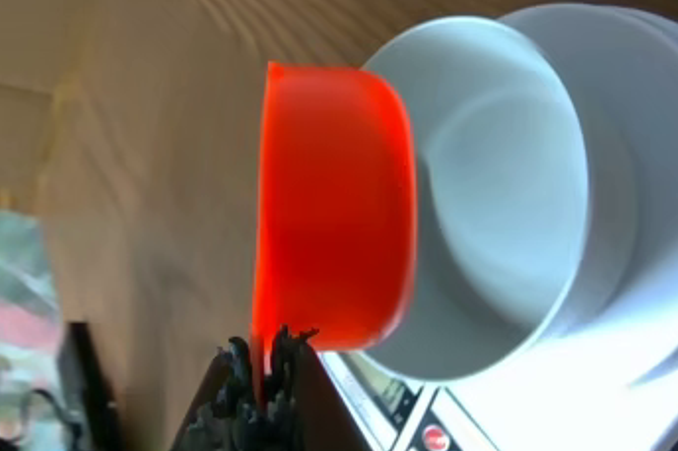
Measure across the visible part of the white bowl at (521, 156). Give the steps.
Real span ≈ 10.6 cm
Edges: (499, 24), (499, 361)
Span in the image = 361 - 24 = 337 px
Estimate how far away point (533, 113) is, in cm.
22.5
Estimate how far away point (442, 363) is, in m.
0.207
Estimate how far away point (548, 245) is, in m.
0.215
